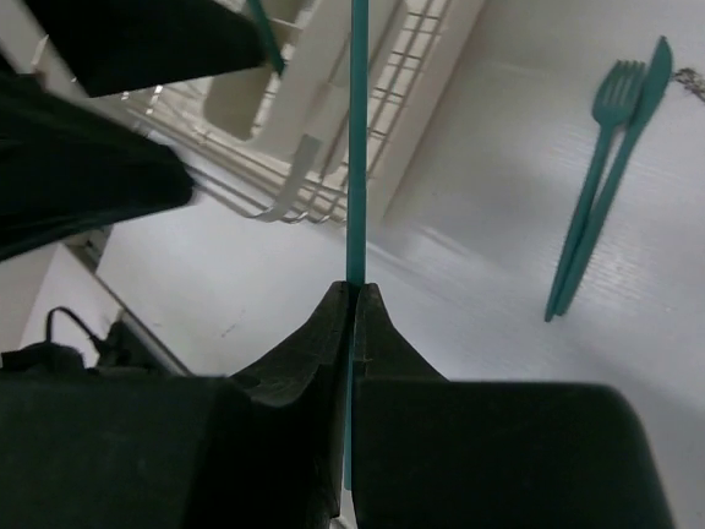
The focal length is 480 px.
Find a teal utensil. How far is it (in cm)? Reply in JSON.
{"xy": [659, 76], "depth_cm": 29.9}
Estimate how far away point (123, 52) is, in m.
0.165
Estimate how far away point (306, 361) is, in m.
0.085
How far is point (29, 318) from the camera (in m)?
0.687
